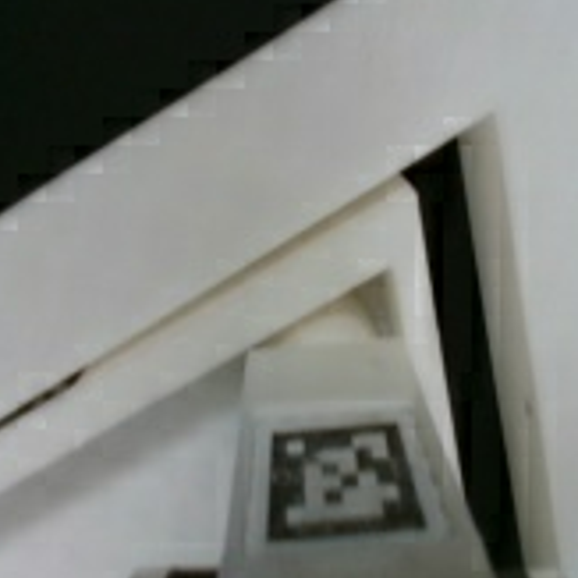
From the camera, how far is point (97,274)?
105 millimeters
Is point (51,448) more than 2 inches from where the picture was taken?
yes
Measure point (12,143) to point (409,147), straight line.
87 millimeters
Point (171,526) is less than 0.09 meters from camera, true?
no
